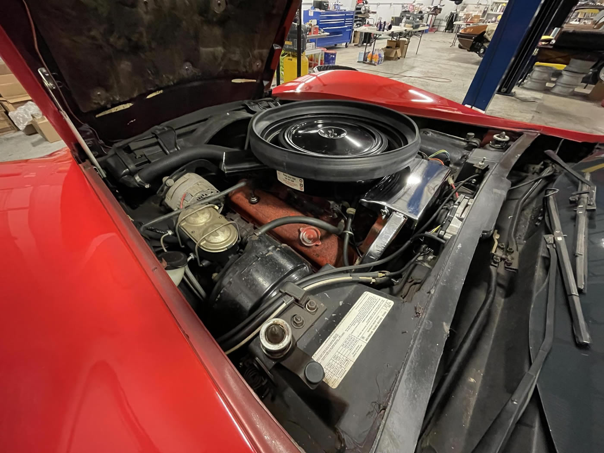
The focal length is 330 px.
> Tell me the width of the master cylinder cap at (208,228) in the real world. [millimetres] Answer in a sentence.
The master cylinder cap at (208,228) is approximately 92 mm in width.
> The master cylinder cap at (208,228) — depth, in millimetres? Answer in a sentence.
The master cylinder cap at (208,228) appears at a camera distance of 697 mm.
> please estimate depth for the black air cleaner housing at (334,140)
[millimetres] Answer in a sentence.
Seen from the camera, the black air cleaner housing at (334,140) lies at a depth of 786 mm.
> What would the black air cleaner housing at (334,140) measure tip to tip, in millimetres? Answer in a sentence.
The span of the black air cleaner housing at (334,140) along its longest direction is 413 mm.
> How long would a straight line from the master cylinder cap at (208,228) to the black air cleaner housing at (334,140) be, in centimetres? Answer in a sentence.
The segment joining the master cylinder cap at (208,228) and the black air cleaner housing at (334,140) has a length of 36.0 cm.
